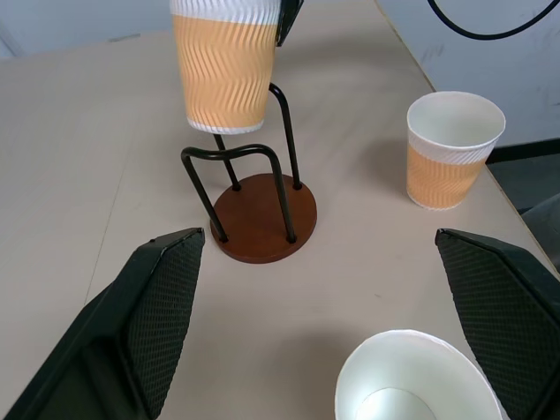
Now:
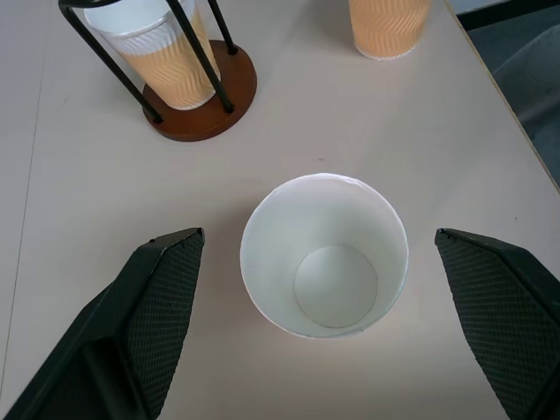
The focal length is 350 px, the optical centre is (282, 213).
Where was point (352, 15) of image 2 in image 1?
[411, 174]
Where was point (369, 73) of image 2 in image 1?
[421, 220]
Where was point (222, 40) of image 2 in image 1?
[290, 175]
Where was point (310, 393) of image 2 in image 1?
out of view
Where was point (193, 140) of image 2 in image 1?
[255, 262]
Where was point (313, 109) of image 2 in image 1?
[369, 247]
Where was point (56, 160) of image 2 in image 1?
[119, 263]
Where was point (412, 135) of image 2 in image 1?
hidden
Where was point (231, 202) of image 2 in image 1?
[288, 329]
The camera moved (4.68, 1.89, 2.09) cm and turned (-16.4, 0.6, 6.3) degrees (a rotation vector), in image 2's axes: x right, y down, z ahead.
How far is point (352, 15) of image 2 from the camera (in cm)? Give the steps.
Same point in image 1: (411, 174)
Lens distortion: small
Without the rotation = (411, 174) rotated by (16.4, -0.6, -6.3) degrees = (406, 51)
Parallax in x = 406 − 352 = 54 px
Pixels from centre = 406 − 282 = 124 px
Depth = (focal length × move right − pixels from centre × move ahead) ÷ parallax = (350 × 4.68 − 124 × 2.09) ÷ 54 = (1638 − 259.16) ÷ 54 = 1378.84 ÷ 54 = 25.5 cm
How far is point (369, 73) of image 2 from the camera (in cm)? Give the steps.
Same point in image 1: (421, 220)
Lens distortion: small
Without the rotation = (421, 220) rotated by (16.4, -0.6, -6.3) degrees = (417, 102)
Parallax in x = 417 − 369 = 48 px
Pixels from centre = 417 − 282 = 135 px
Depth = (focal length × move right − pixels from centre × move ahead) ÷ parallax = (350 × 4.68 − 135 × 2.09) ÷ 48 = (1638 − 282.15) ÷ 48 = 1355.85 ÷ 48 = 28.2 cm
